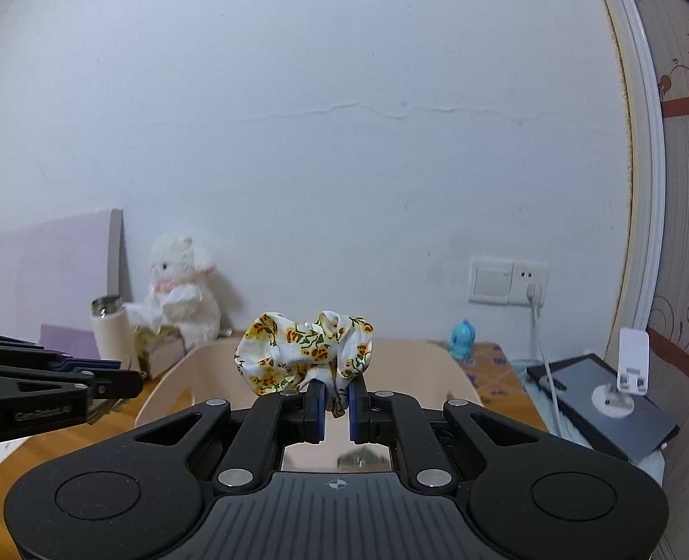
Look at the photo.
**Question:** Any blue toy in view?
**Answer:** Yes

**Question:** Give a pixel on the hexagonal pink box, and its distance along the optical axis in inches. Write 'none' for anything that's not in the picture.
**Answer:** none

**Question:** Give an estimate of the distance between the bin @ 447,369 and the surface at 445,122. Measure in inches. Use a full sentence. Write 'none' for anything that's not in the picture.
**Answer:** Between the bin @ 447,369 and the surface at 445,122, the distance is 17.6 inches.

